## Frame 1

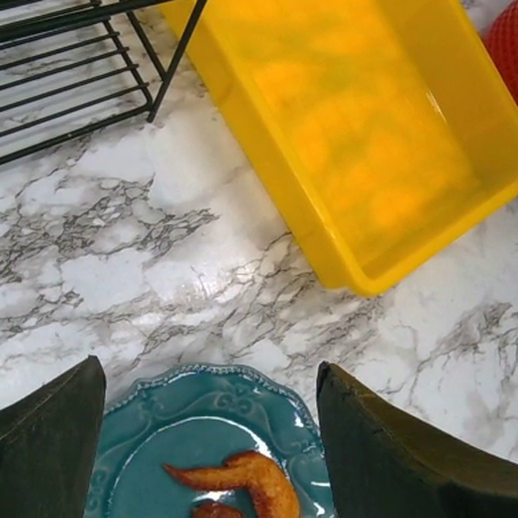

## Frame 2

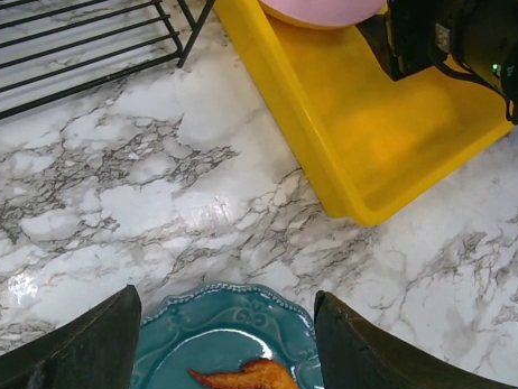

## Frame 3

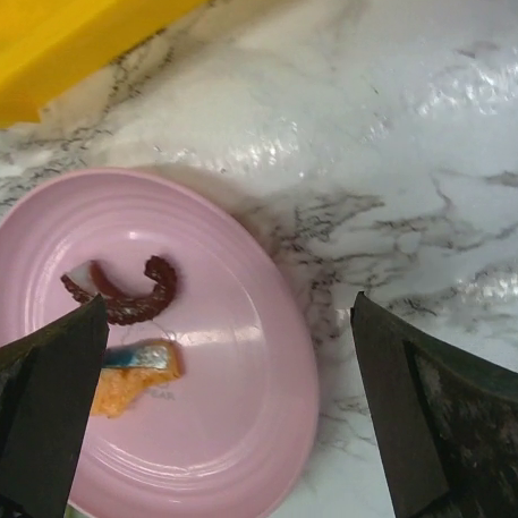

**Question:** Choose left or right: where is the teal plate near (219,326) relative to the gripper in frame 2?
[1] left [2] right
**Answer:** [1]

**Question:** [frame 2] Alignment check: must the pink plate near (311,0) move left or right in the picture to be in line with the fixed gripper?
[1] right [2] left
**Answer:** [2]

